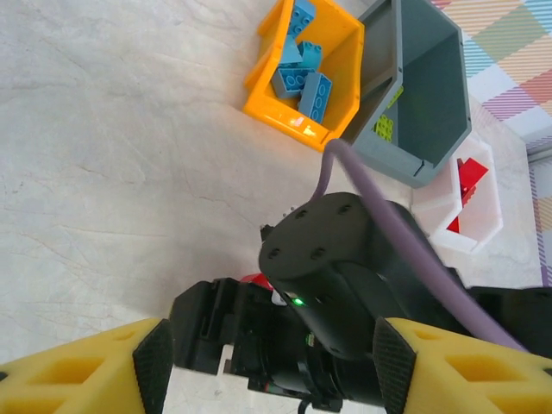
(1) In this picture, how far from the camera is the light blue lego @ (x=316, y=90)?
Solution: The depth of the light blue lego @ (x=316, y=90) is 16.1 in.
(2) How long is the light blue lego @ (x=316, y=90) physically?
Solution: Lengthwise, the light blue lego @ (x=316, y=90) comes in at around 2.2 in.
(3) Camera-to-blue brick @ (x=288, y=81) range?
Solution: The distance from the camera to the blue brick @ (x=288, y=81) is 16.6 in.
